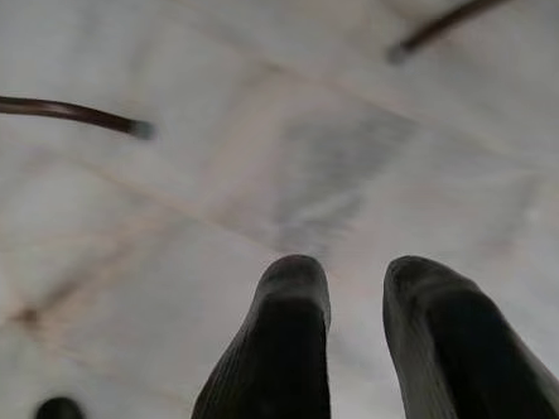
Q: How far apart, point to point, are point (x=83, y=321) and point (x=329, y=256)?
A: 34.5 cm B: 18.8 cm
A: A: 34.5 cm
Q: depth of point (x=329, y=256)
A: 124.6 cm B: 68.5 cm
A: B: 68.5 cm
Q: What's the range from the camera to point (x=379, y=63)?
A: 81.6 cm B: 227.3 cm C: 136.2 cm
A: A: 81.6 cm
